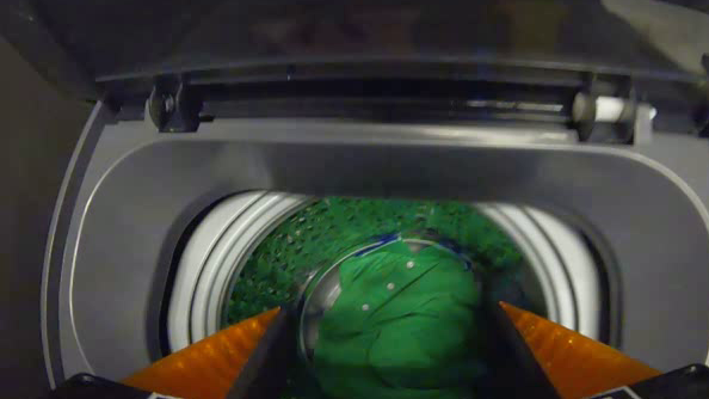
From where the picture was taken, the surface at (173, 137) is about 20.7cm away.
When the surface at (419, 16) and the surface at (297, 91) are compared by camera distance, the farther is the surface at (297, 91).
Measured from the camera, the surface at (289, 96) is 21.7cm away.
